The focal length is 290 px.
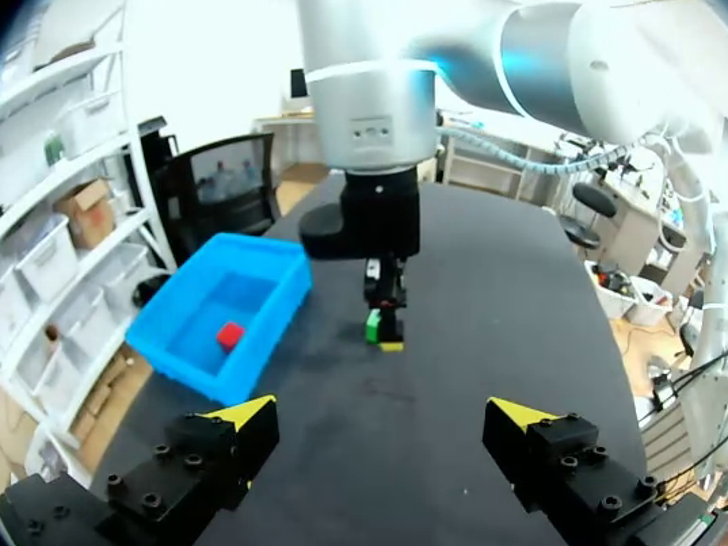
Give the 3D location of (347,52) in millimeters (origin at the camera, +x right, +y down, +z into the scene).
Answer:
(-12, -135, 136)

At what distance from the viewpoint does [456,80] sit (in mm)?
155

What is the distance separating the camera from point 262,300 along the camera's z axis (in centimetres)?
40.0

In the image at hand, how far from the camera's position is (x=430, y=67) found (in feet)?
0.495

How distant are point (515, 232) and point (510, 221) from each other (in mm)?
60

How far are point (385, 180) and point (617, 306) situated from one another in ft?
5.981

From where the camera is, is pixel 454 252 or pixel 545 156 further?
pixel 545 156

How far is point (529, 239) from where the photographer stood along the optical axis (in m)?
0.600

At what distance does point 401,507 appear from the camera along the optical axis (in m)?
0.190

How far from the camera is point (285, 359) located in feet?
1.058

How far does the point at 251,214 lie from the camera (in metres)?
1.199

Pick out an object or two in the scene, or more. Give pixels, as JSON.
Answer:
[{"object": "green cube", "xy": [373, 325]}, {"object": "box", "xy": [179, 358]}]

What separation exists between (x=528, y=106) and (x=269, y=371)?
35.1 cm

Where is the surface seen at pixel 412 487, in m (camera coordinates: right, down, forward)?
(0.043, 0.197, 0.207)

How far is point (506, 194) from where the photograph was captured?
109.51 inches

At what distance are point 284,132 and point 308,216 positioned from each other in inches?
125.01

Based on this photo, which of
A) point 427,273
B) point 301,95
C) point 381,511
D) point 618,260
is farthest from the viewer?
point 301,95
